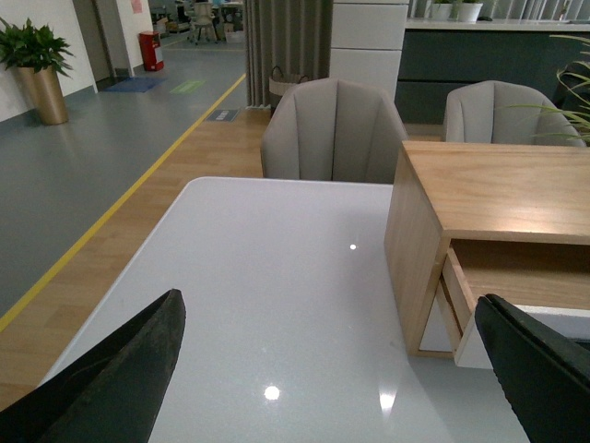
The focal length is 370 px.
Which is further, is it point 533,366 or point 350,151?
point 350,151

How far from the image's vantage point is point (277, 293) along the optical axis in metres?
0.60

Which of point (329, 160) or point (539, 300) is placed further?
point (329, 160)

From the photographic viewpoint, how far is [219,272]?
0.64 meters

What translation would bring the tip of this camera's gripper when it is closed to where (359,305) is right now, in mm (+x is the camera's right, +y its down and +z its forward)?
(92, 102, 473)

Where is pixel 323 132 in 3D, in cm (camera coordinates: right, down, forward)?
(7.7, -25.6, 100.1)

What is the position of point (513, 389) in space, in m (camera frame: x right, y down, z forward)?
(0.052, 0.038, 0.086)

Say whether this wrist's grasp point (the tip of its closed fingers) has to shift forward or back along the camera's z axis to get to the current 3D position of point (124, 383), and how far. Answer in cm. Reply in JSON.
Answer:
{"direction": "back", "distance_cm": 3.0}

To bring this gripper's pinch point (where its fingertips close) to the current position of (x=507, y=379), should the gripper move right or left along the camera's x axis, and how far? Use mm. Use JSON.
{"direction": "right", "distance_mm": 43}

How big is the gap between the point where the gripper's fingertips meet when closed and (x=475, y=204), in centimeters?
37.3

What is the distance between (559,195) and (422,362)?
0.27 meters

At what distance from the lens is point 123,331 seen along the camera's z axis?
0.261 feet

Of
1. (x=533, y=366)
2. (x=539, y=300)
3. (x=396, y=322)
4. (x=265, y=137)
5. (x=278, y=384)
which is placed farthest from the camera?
(x=265, y=137)

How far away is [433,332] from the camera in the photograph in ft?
1.49

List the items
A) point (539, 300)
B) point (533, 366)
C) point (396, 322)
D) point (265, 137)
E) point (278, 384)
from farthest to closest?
point (265, 137), point (396, 322), point (278, 384), point (539, 300), point (533, 366)

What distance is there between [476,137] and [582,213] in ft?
2.79

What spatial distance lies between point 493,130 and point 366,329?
94.0cm

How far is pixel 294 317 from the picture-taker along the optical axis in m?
0.56

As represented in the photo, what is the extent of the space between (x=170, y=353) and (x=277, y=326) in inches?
18.21

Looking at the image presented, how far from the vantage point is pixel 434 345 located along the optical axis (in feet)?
1.54

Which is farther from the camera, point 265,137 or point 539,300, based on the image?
point 265,137

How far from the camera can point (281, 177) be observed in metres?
0.99

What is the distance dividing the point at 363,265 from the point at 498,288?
0.27m

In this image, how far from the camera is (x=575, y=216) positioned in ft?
1.30

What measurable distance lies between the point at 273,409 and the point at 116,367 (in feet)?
1.34

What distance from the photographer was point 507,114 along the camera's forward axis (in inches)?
44.43

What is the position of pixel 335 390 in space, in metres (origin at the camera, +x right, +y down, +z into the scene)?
(0.050, 0.202, 0.452)
